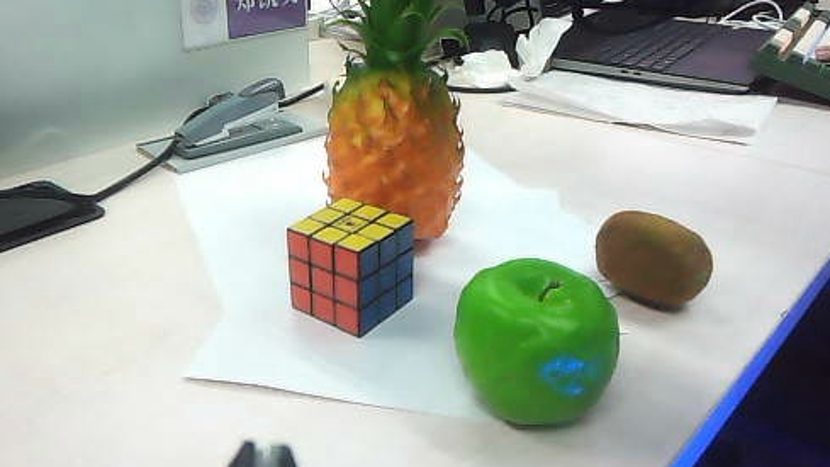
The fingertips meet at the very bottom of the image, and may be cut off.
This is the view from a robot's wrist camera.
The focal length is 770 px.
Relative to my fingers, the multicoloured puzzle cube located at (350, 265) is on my right.
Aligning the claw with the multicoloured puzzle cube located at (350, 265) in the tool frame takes 0.012 meters to the right and 0.195 meters down.
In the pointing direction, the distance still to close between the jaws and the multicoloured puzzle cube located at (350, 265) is 0.291 meters.
